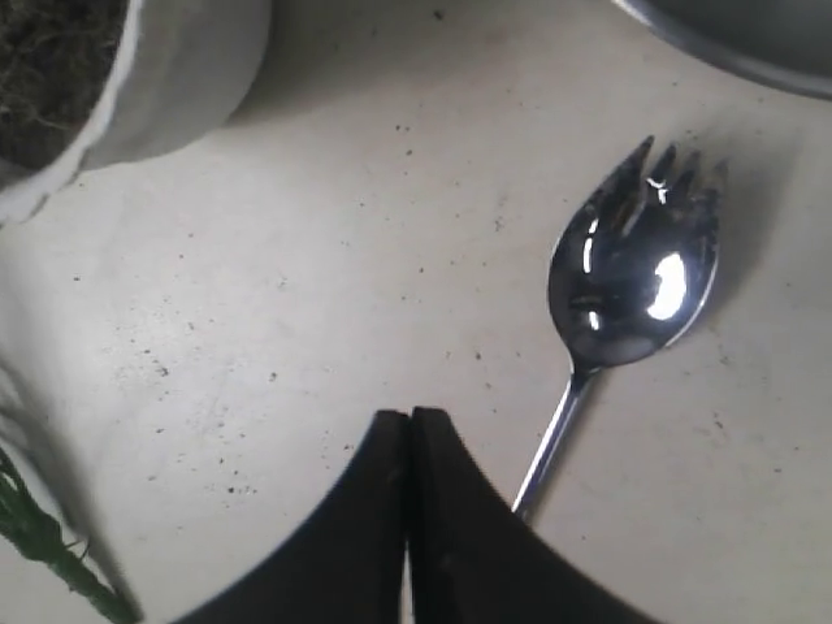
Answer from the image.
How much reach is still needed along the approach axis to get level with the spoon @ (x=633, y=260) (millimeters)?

about 48mm

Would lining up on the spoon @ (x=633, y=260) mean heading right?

yes

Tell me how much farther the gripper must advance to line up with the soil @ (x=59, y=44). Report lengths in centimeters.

about 5.8cm

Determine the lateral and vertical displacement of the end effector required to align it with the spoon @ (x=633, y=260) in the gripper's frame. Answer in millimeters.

right: 55mm / up: 22mm

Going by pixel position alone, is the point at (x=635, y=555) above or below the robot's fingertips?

below

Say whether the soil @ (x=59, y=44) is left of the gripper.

yes

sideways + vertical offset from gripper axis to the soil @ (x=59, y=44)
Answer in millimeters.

left: 81mm / up: 72mm

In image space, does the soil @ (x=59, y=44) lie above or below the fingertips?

above

